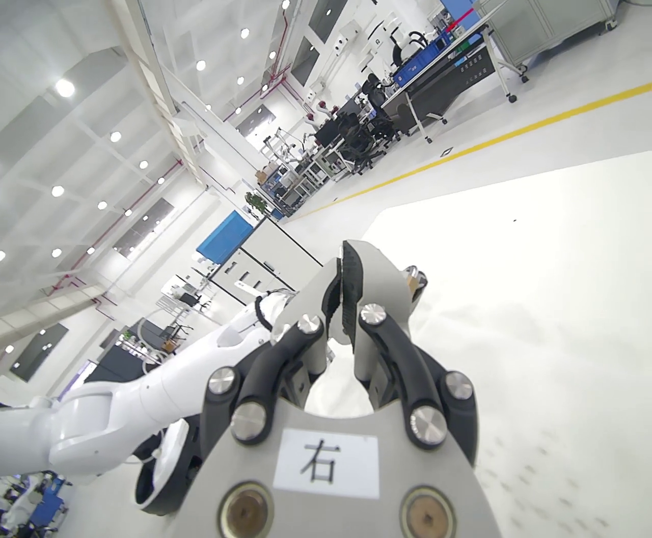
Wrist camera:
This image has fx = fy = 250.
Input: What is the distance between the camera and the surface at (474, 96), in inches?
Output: roughly 110 inches
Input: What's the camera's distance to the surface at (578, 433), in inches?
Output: roughly 7 inches
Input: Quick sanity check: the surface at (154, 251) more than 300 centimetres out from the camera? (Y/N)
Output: Y
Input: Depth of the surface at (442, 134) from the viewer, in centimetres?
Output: roughly 278 centimetres
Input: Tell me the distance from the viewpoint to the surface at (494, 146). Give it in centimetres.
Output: roughly 182 centimetres
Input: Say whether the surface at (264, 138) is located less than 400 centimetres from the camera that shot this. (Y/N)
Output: N
